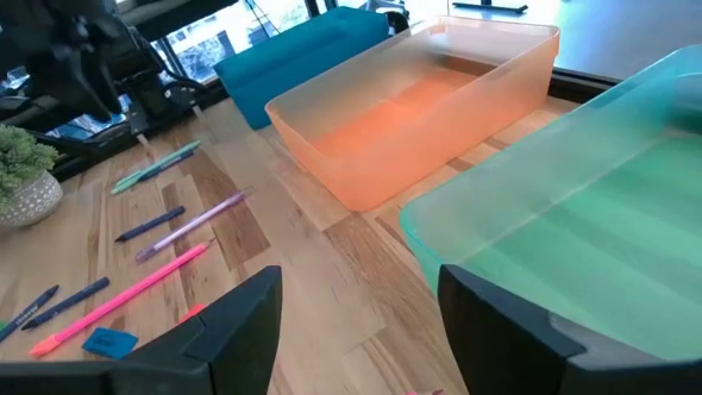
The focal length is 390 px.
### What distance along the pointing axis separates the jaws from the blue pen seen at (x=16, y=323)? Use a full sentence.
Looking down the gripper's axis, the fingertips are behind the blue pen seen at (x=16, y=323) by 22.6 centimetres.

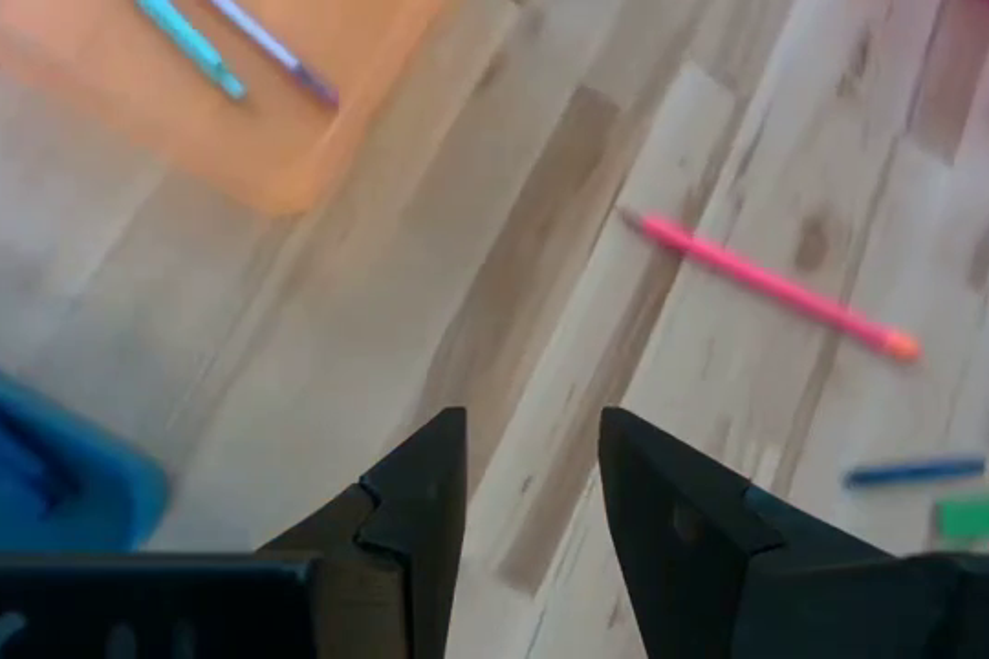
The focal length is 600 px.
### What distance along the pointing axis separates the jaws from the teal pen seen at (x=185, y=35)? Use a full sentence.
Looking down the gripper's axis, the fingertips are behind the teal pen seen at (x=185, y=35) by 17.7 centimetres.

